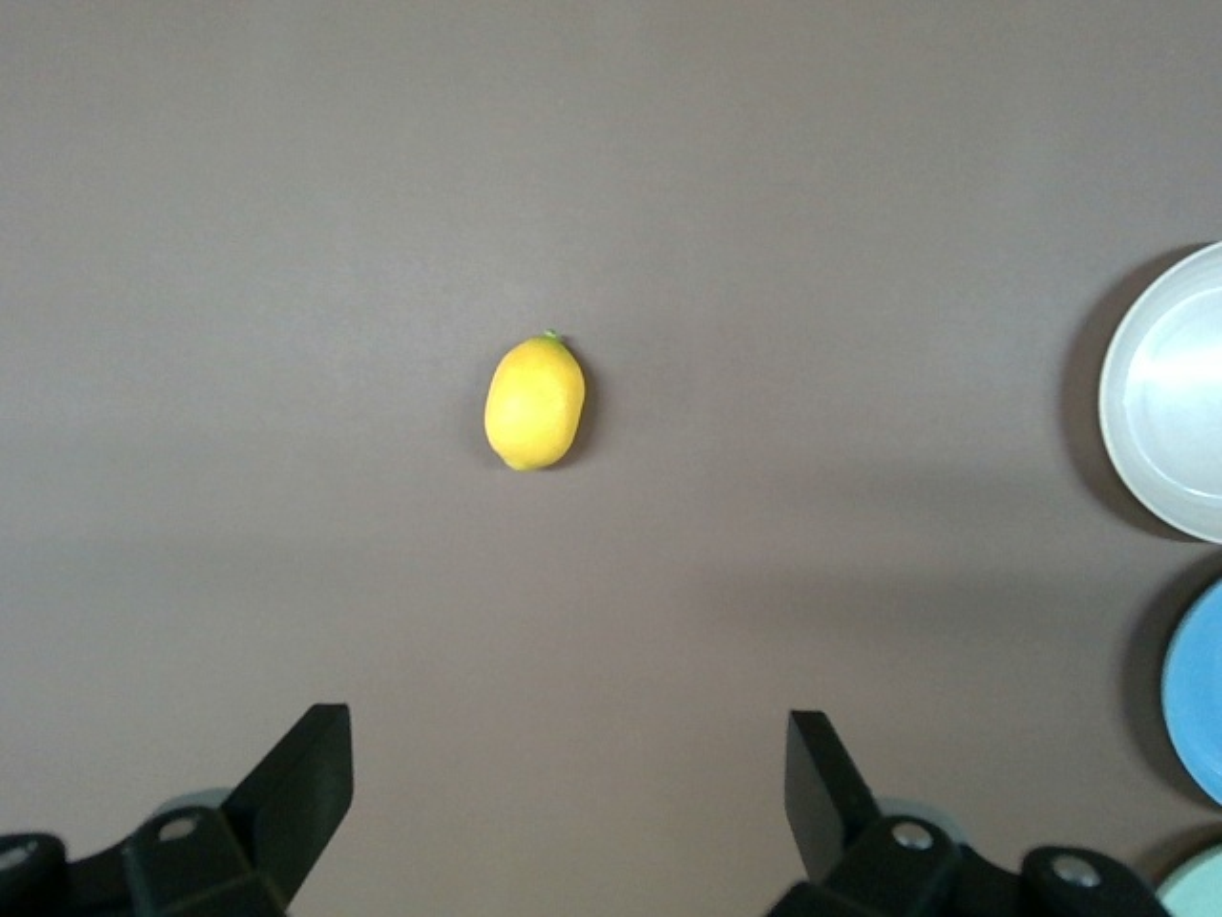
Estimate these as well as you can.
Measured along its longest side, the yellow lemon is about 3.7 inches.
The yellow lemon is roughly 2.4 inches across.
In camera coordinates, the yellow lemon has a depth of 18.4 inches.
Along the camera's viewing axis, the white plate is 18.9 inches out.
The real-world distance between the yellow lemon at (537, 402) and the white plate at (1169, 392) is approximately 16.2 inches.
